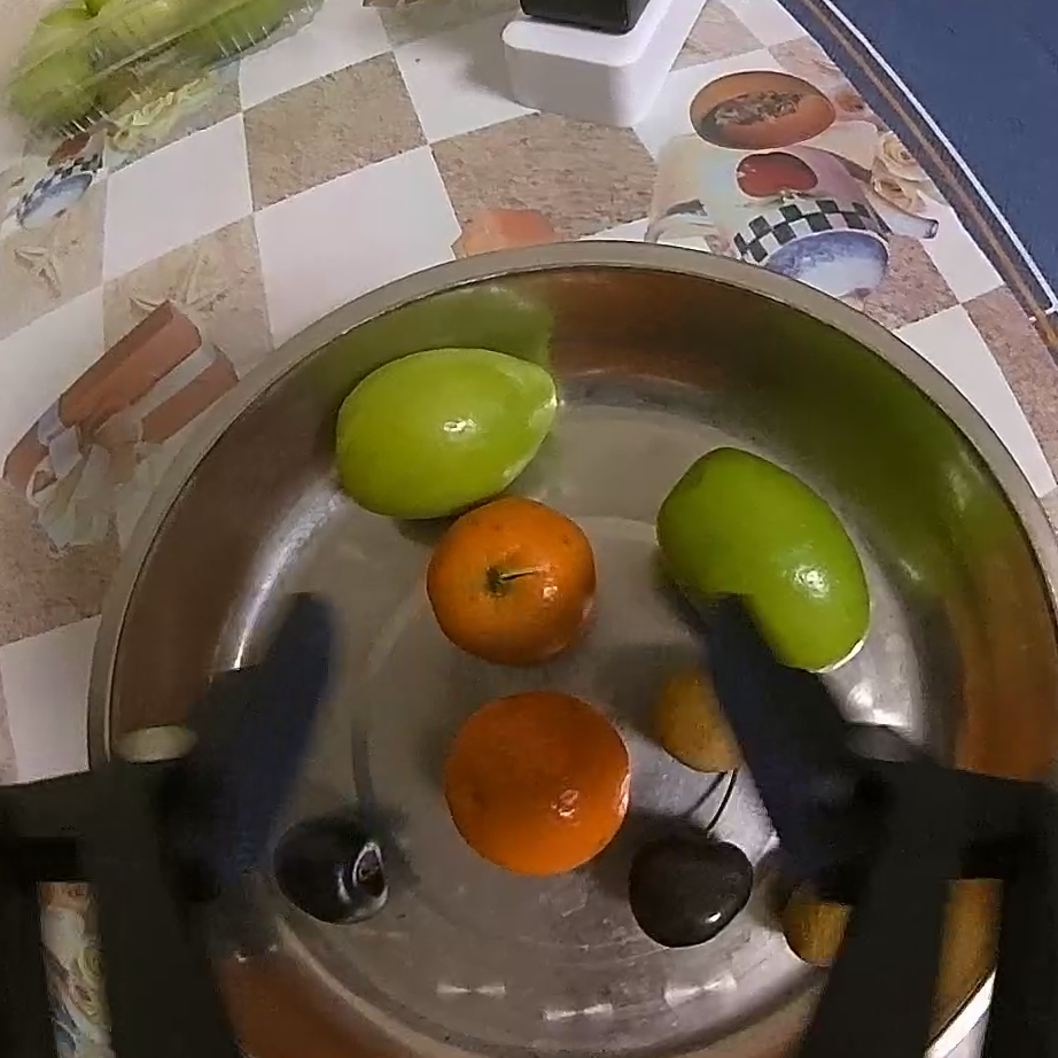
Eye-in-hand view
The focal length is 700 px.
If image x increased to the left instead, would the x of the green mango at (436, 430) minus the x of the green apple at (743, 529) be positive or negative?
positive
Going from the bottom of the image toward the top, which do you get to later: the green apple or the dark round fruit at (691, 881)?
the green apple
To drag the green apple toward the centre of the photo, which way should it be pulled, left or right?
left
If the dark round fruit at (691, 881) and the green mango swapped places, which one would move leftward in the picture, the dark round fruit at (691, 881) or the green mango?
the dark round fruit
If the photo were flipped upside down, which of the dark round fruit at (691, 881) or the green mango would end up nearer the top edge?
the dark round fruit
